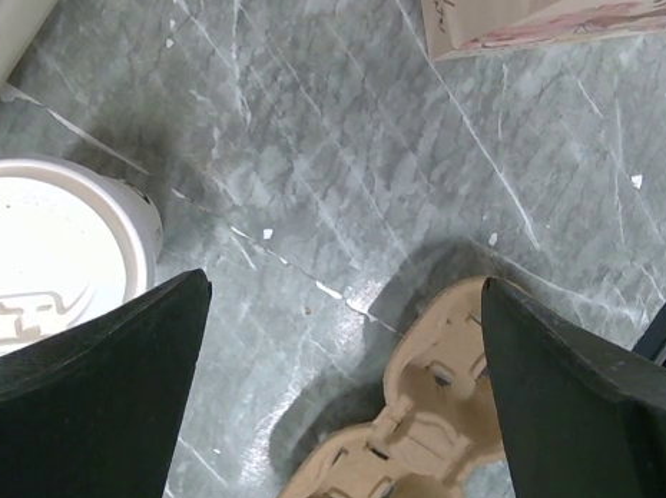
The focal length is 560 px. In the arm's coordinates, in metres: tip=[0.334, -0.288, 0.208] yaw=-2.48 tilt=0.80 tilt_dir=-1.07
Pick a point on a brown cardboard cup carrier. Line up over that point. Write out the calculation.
Brown cardboard cup carrier: at (374, 495)
Where the gripper would land: (306, 219)
Gap right in the image ≈ 0.045 m
Gap up in the image ≈ -0.185 m
Image right, in the arm's axes = (cos(yaw), sin(yaw)) = (cos(-2.48), sin(-2.48)) = (-0.789, -0.614)
Image up, in the arm's axes = (-sin(yaw), cos(yaw)) = (0.614, -0.789)
Move = gap right * image right + gap up * image up = 0.045 * (-0.789, -0.614) + (-0.185) * (0.614, -0.789) = (-0.149, 0.118) m
Goal = tip + move = (0.334, -0.288) + (-0.149, 0.118) = (0.185, -0.170) m
Distance to move = sqrt((-0.149)^2 + 0.118^2) = 0.190 m
Already lined up (within 0.02 m)? 0.190 >= 0.02, so no
